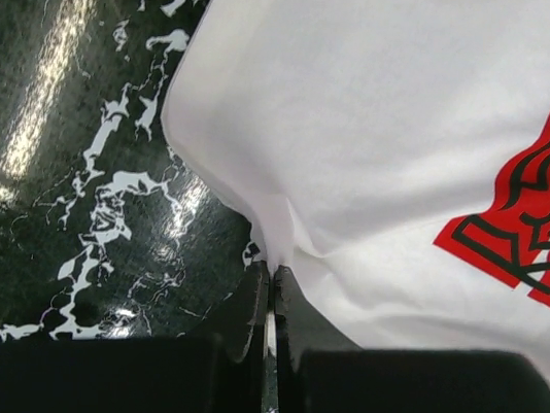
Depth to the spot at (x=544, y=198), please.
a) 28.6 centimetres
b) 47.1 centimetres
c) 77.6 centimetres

a)

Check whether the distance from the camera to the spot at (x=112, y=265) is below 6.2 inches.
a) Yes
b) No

b)

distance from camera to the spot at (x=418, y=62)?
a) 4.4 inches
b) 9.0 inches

b)

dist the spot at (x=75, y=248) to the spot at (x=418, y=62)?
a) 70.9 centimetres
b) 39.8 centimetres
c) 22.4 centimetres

c)

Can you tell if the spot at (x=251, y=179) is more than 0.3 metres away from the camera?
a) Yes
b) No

b)

